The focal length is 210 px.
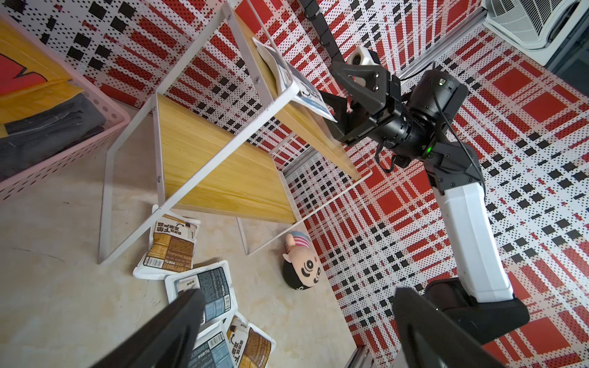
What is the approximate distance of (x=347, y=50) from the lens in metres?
0.636

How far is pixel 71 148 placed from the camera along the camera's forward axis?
0.885ft

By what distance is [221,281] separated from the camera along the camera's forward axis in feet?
1.347

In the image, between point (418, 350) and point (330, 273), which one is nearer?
point (418, 350)

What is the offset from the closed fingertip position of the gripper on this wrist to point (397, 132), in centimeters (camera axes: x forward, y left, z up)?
(21.1, -14.8, 12.0)

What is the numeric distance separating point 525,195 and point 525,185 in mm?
28

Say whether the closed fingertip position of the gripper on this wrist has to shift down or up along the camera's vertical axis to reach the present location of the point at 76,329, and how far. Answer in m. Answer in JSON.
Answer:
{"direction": "down", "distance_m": 0.115}

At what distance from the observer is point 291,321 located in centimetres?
53.0

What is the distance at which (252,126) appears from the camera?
20.0 centimetres

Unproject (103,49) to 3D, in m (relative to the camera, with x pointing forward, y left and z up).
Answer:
(0.423, 0.398, 0.253)

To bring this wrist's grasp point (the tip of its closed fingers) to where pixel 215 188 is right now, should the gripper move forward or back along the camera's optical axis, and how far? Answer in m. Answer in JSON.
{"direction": "forward", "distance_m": 0.227}

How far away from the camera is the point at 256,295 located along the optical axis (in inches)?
19.06

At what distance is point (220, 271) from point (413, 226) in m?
0.659

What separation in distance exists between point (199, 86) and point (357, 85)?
1.560 ft

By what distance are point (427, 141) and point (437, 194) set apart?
0.086m

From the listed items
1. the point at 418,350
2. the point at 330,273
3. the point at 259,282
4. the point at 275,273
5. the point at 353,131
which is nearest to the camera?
the point at 418,350

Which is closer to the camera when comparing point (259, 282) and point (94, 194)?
point (94, 194)

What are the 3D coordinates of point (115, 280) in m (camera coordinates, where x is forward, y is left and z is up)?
(0.301, 0.265, -0.134)

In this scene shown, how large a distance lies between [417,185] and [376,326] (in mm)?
500

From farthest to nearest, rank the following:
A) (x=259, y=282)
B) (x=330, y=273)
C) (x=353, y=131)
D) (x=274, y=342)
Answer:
(x=330, y=273) → (x=259, y=282) → (x=274, y=342) → (x=353, y=131)

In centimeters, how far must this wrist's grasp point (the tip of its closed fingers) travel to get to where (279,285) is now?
51.8

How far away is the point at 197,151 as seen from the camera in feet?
1.101

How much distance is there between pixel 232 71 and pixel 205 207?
1.403 ft

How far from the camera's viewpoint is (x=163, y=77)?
1.682 feet

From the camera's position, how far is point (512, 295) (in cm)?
31.6

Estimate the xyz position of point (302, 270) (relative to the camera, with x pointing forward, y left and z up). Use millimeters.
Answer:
(558, -13, -223)

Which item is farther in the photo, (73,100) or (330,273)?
(330,273)
